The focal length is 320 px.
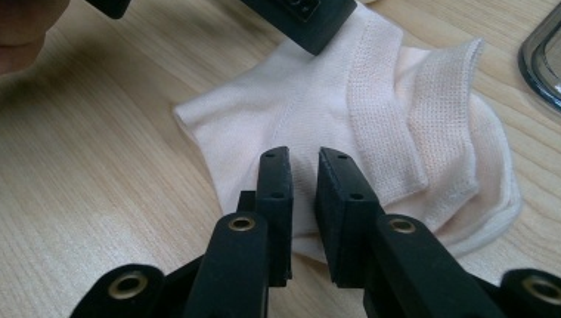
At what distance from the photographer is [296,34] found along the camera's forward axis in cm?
9.8

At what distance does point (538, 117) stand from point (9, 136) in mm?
228

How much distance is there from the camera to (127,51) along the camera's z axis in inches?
6.43

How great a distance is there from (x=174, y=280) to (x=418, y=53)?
0.119 metres

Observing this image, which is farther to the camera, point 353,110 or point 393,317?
point 353,110

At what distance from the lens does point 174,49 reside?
16.3 cm

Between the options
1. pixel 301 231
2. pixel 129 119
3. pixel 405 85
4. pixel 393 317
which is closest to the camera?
pixel 393 317

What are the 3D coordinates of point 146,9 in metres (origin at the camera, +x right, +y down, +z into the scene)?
(-0.075, -0.084, 0.179)

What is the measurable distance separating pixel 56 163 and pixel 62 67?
5.7 cm

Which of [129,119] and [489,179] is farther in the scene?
[129,119]

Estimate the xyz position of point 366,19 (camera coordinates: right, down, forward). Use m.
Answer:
(0.035, -0.057, 0.133)

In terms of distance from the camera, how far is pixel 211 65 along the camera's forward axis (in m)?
0.156

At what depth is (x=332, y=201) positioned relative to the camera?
3.03 inches

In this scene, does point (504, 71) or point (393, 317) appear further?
point (504, 71)

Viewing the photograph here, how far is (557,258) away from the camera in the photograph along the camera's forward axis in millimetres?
107

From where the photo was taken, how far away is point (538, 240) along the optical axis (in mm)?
110

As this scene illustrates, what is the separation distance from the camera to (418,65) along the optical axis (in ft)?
0.387

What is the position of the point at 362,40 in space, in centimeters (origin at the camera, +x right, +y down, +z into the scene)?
(3.1, -4.5, 12.3)

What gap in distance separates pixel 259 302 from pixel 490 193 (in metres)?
0.081

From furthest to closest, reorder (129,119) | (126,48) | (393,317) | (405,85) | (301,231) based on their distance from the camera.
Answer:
(126,48)
(129,119)
(405,85)
(301,231)
(393,317)

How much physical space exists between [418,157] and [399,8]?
11.2cm

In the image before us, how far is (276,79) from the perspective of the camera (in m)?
0.124

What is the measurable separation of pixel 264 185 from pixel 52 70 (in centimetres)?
14.7
